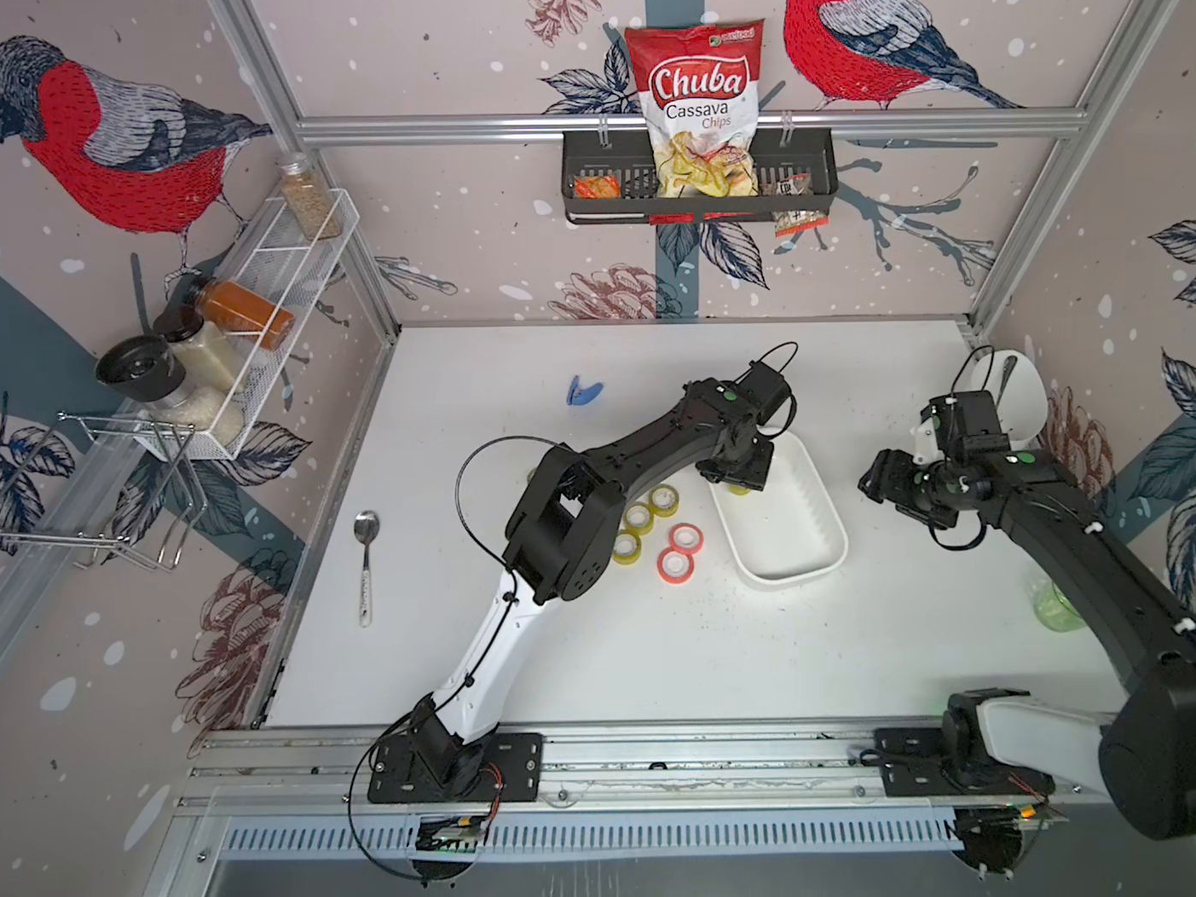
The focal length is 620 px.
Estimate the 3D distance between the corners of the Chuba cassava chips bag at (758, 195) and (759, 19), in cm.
22.4
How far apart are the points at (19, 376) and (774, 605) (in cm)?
87.4
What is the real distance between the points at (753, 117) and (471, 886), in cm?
99.6
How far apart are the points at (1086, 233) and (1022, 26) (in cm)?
33.2
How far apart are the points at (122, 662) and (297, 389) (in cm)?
42.6
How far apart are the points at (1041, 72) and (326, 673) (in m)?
1.324
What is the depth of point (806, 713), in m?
0.783
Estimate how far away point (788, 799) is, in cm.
72.7
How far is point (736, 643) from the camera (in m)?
0.843
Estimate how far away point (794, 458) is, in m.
0.975
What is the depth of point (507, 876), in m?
0.684
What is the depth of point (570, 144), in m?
0.932
